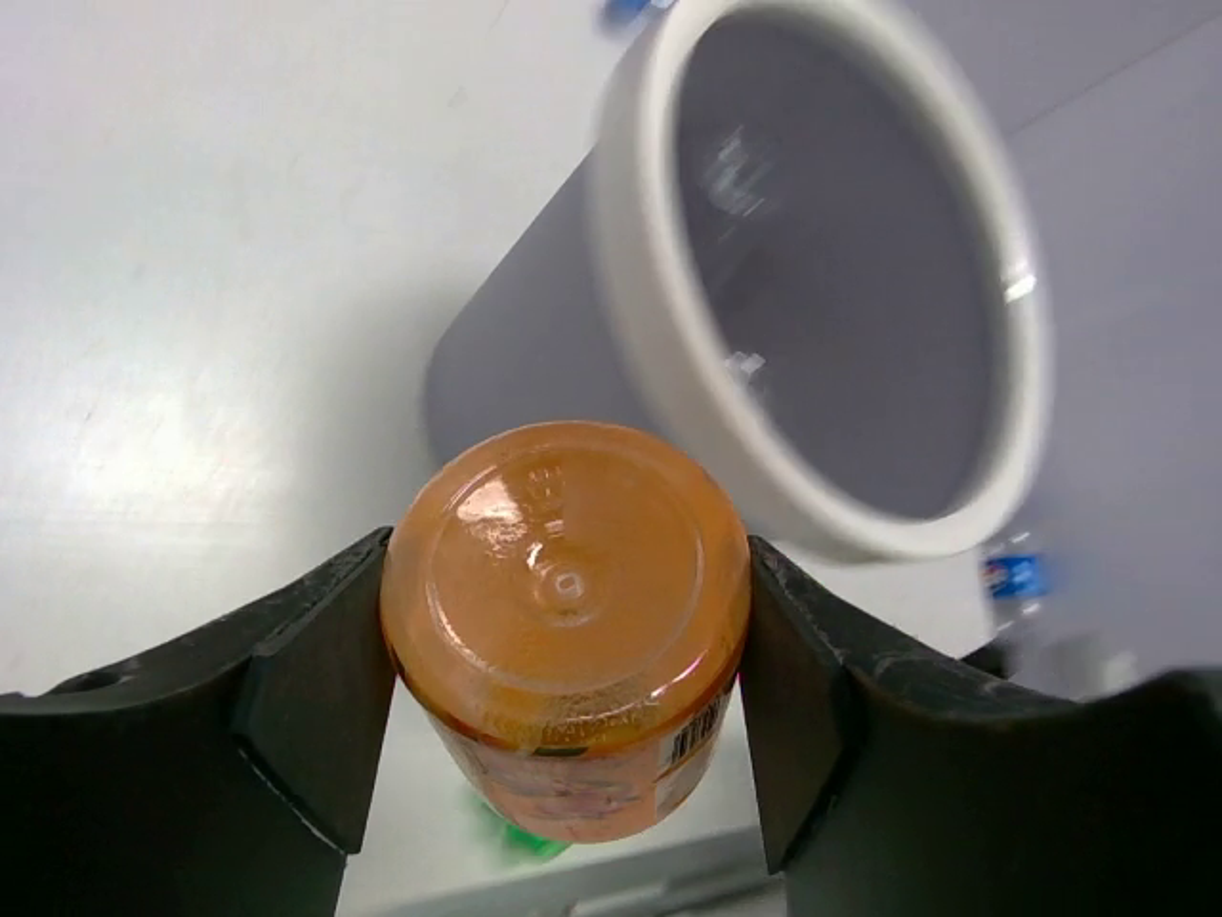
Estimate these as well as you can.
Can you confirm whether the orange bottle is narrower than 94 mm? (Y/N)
Y.
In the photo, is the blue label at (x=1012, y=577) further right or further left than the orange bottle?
Right.
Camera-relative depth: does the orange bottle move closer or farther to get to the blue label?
Farther.
